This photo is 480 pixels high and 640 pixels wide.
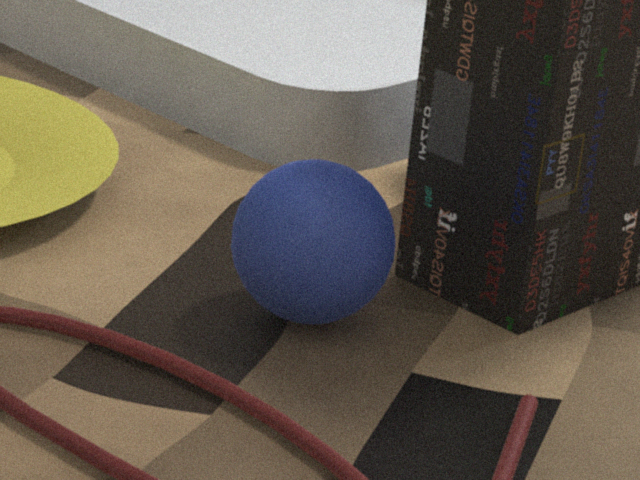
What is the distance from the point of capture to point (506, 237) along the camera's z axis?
63.5 cm

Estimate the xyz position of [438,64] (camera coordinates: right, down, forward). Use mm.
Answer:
(41, -61, 640)

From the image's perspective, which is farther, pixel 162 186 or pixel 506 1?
pixel 162 186

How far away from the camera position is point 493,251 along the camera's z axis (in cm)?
64.1

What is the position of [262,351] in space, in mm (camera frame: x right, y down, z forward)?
(-19, 37, 614)

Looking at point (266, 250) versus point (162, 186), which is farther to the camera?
point (162, 186)

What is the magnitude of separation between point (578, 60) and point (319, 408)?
145 millimetres

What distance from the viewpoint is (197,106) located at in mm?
795

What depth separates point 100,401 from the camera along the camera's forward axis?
22.57 inches

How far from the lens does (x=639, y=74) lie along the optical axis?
639 millimetres

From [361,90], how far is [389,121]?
24mm

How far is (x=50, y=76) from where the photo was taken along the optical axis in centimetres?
84.8

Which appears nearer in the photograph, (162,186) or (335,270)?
(335,270)

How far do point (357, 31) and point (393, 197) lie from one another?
0.216 m

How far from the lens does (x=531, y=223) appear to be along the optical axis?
2.053 feet

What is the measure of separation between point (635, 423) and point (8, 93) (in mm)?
329

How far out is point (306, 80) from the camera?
34.13 inches
